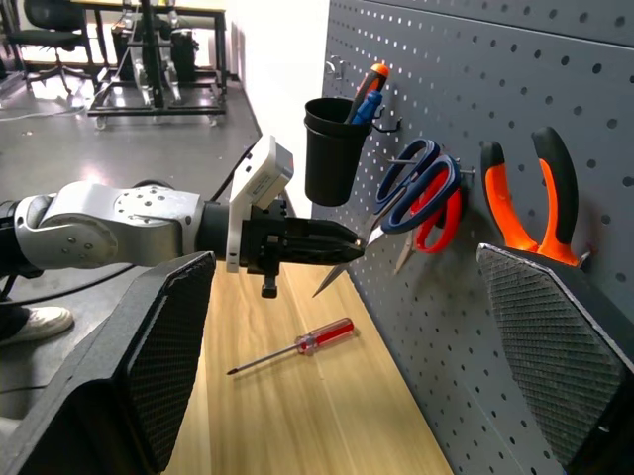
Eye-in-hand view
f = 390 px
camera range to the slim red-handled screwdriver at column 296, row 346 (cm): 49
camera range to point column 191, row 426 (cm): 40
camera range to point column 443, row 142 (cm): 37
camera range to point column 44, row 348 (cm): 129
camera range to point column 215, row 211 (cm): 33
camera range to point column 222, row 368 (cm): 47
